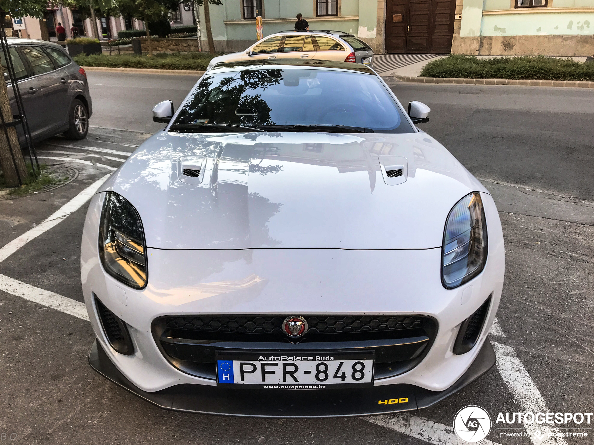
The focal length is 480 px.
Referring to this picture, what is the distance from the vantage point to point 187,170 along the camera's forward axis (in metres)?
2.49

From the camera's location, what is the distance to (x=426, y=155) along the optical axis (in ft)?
8.94

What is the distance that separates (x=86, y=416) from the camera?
86.2 inches

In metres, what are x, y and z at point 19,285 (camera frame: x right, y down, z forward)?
(-1.94, 0.44, 3.39)

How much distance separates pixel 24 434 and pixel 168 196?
1.20m

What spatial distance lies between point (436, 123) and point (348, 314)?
7405 mm

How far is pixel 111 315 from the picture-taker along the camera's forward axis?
6.58ft

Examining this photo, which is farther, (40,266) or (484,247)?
(40,266)

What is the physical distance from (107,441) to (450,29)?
20.9 m

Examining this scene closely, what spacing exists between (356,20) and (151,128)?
15432 mm

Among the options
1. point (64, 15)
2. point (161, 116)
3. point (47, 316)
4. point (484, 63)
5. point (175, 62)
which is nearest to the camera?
point (47, 316)

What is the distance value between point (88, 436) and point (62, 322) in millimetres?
1061

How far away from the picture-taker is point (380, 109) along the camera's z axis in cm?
331

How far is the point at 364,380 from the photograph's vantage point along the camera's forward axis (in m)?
1.84

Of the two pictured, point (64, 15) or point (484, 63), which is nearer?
point (484, 63)

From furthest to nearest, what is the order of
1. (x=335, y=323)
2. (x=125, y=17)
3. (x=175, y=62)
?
(x=125, y=17), (x=175, y=62), (x=335, y=323)

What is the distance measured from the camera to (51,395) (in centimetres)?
232

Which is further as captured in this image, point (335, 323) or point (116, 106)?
point (116, 106)

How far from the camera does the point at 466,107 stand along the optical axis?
32.6ft

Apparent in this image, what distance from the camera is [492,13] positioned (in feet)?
59.5

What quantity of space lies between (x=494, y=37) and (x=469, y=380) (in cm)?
1923

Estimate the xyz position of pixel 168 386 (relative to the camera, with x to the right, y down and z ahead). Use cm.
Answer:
(-51, 65, 190)

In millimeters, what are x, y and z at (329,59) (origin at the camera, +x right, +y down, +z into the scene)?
(865, -4389, 13031)
